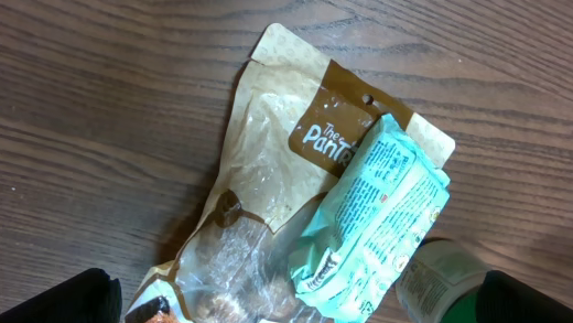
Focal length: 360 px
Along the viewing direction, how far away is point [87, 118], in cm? 21.3 cm
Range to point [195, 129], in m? 0.224 m
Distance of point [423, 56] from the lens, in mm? 234 mm
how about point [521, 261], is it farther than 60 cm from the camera No
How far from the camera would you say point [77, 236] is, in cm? 23.1 cm
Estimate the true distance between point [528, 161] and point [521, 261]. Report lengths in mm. 88 mm
